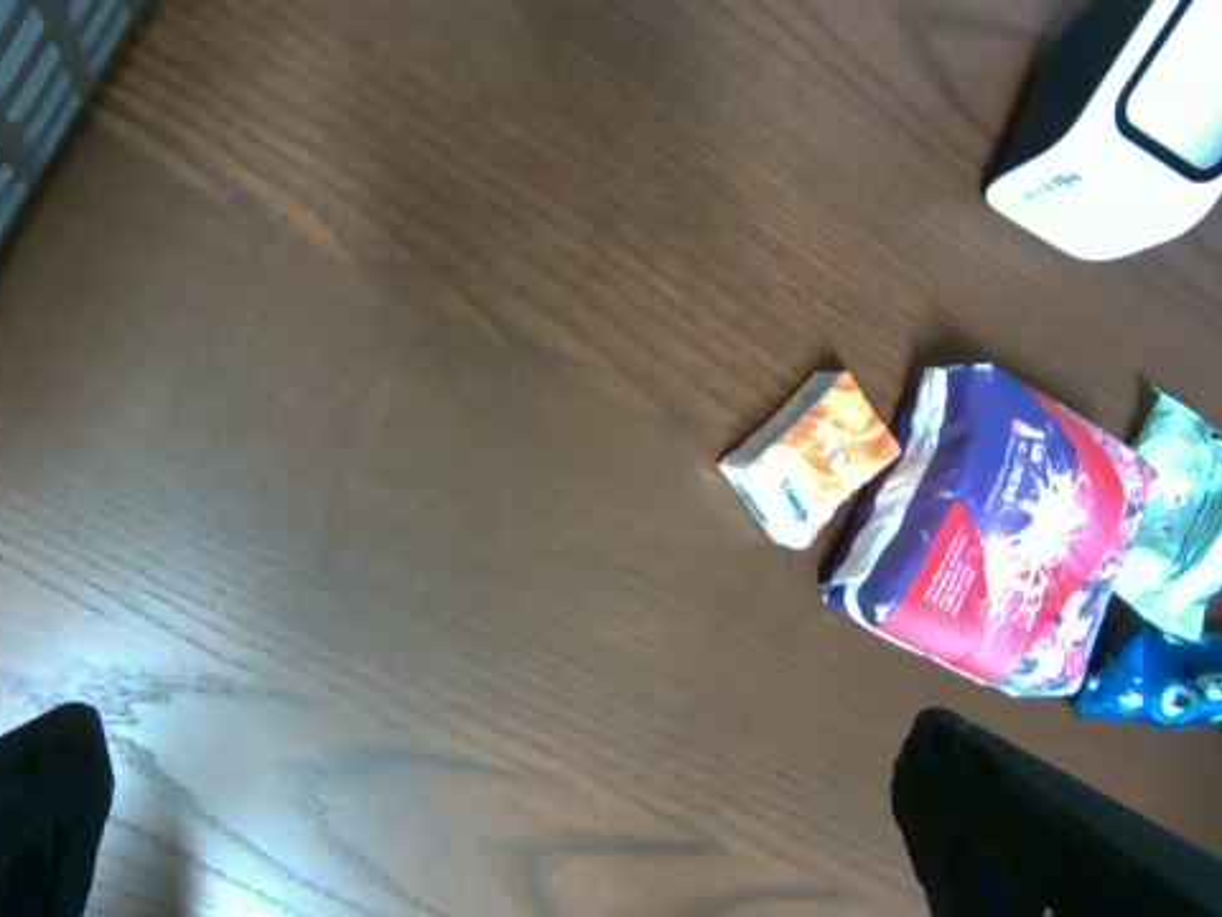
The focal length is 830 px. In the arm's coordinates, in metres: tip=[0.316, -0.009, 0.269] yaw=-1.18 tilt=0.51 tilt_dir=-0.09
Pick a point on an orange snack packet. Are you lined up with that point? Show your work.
Orange snack packet: at (823, 447)
Going straight down, the gripper lands at: (334, 532)
Gap right in the picture: about 0.221 m
Gap up in the picture: about 0.040 m
Picture right, in the arm's axes = (cos(yaw), sin(yaw)) = (cos(-1.18), sin(-1.18)) = (0.381, -0.925)
Picture up, in the arm's axes = (-sin(yaw), cos(yaw)) = (0.925, 0.381)
Move = gap right * picture right + gap up * picture up = 0.221 * (0.381, -0.925) + 0.040 * (0.925, 0.381) = (0.121, -0.189) m
Target = tip + move = (0.316, -0.009) + (0.121, -0.189) = (0.437, -0.198) m
Length of the move = sqrt(0.121^2 + (-0.189)^2) = 0.224 m
Lined up (within 0.02 m)? 0.224 >= 0.02, so no
